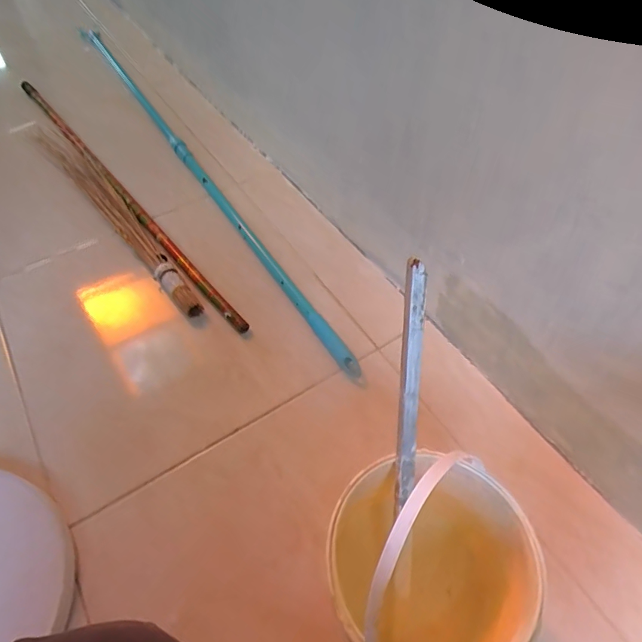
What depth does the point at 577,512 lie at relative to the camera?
57.8cm

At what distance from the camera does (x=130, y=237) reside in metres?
0.853

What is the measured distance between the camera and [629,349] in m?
0.473

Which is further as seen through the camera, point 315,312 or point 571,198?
point 315,312

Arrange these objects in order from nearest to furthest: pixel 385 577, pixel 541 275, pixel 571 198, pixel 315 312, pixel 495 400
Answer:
pixel 385 577
pixel 571 198
pixel 541 275
pixel 495 400
pixel 315 312

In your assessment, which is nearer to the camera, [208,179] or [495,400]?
[495,400]

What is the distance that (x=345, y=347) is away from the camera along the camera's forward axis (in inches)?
28.50

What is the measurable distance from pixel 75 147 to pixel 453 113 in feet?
2.831

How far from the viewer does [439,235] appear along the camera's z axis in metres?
0.642

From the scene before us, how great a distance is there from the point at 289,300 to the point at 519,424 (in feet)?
1.323

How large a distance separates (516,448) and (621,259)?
313 mm

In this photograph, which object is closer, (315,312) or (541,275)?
(541,275)

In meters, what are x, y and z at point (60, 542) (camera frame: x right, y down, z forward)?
(-0.328, 0.279, 0.576)

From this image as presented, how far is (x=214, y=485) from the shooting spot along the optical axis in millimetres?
614

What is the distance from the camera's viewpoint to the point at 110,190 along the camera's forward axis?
0.925 m

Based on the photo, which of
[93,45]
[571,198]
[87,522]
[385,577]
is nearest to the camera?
[385,577]

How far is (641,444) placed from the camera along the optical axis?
0.526 m

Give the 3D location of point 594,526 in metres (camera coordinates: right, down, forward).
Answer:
(0.342, 0.258, 0.572)

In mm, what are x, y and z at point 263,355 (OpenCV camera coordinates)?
(-93, 57, 740)

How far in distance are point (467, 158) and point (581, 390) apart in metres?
0.315

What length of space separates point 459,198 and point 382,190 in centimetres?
18.5

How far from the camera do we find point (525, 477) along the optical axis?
0.605 m

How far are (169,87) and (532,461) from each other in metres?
1.250
